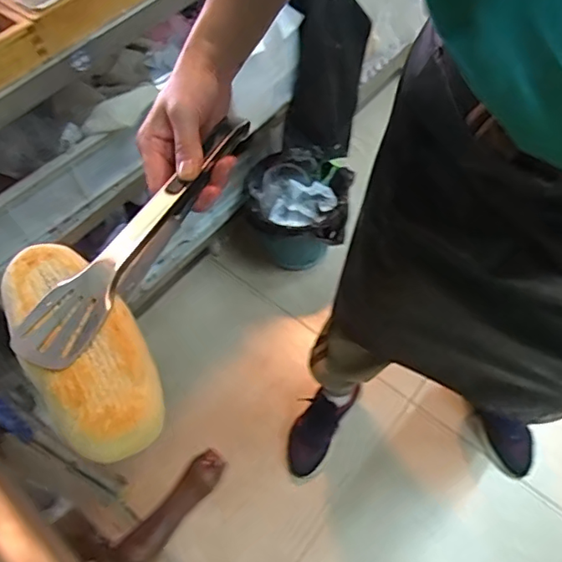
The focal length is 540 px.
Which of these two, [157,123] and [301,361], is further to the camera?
[301,361]

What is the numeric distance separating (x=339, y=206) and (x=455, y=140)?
755mm

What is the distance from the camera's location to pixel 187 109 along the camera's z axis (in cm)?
40.1

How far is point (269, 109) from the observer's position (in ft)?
3.50

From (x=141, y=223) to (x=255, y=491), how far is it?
94.0cm

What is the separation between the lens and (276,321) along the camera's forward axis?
4.516 ft

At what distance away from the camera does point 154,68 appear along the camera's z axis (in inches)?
35.23

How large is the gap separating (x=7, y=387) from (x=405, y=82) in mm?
966

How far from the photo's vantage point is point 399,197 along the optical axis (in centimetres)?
65.9

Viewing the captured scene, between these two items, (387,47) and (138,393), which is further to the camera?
(387,47)

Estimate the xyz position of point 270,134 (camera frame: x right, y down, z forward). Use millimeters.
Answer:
(-27, -354, 1253)

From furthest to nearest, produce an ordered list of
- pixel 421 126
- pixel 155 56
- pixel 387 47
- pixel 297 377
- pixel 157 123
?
pixel 297 377
pixel 387 47
pixel 155 56
pixel 421 126
pixel 157 123

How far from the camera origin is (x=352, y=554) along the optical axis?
1131 millimetres

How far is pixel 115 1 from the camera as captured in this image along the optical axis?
0.68m

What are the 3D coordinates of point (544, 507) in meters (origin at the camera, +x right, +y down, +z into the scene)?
(0.530, 0.452, 1.178)

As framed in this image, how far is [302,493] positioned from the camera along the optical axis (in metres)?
1.18

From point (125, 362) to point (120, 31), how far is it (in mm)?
589

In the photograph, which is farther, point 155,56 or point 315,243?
point 315,243

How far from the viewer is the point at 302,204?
4.189 feet

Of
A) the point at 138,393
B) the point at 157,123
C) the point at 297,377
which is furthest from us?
the point at 297,377

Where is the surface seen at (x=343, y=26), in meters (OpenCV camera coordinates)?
(0.125, -0.520, 1.056)

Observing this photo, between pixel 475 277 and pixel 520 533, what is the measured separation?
0.74 meters

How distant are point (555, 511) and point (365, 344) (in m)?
0.55
